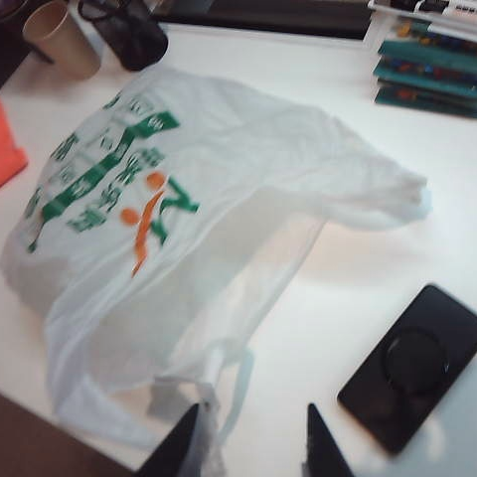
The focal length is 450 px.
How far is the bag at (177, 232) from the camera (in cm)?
43.0
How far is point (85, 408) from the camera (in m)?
0.357
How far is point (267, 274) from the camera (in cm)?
49.4
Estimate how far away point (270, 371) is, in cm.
45.3
